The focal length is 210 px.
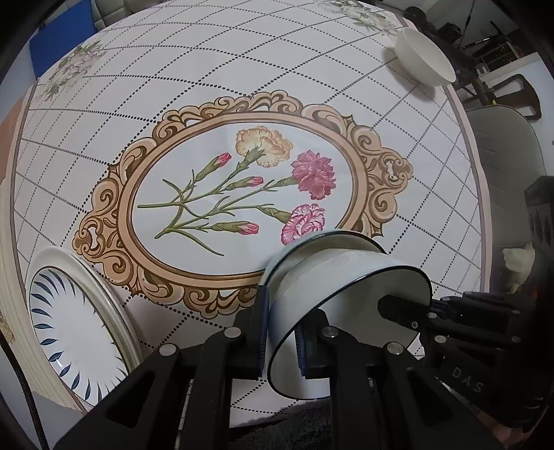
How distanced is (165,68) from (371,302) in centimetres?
30.7

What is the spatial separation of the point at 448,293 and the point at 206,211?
1.102 ft

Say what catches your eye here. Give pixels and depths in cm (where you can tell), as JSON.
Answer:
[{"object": "cream plate", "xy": [101, 289], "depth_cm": 12.4}, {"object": "round table", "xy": [311, 86], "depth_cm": 18.6}, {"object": "grey chair", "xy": [505, 145]}, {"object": "leaf-patterned plate", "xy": [69, 328]}, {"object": "plain white bowl", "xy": [422, 58]}, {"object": "blue box", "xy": [58, 37]}]

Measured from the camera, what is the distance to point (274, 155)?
7.18 inches

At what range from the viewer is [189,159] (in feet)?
0.56

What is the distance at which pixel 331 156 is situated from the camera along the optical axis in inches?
7.52

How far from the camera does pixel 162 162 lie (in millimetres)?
167

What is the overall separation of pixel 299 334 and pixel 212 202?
0.443 feet

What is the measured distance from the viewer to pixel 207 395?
4.5 cm

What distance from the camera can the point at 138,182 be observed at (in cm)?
16.3

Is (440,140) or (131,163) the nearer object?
(131,163)

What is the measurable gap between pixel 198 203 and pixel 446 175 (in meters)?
0.31

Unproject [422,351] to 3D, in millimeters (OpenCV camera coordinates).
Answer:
(219, 176, 231)

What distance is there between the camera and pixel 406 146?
0.21 m

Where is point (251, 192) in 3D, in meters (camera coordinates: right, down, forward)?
(-0.023, -0.037, 0.181)

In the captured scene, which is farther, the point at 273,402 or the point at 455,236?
the point at 455,236

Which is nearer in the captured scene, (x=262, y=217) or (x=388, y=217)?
(x=262, y=217)

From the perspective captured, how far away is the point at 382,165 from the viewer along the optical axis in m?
0.20
